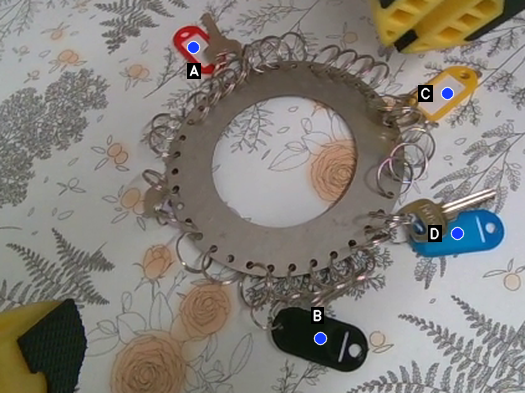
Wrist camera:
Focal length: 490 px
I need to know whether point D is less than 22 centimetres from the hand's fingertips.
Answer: Yes
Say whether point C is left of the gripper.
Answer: No
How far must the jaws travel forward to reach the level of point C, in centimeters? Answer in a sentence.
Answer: Along where the gripper points, the separation between its tips and point C is 20.6 centimetres.
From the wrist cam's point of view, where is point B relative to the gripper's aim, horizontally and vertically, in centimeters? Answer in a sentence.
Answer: The horizontal and vertical correction to target point B is 0.5 centimetres to the right and 11.8 centimetres down.
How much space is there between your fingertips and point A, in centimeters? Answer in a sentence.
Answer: The gap from the gripper tips to point A is around 27.5 centimetres.
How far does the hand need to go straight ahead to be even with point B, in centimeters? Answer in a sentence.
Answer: In the gripper's forward direction, the gap from the tips to point B measures 10.2 centimetres.
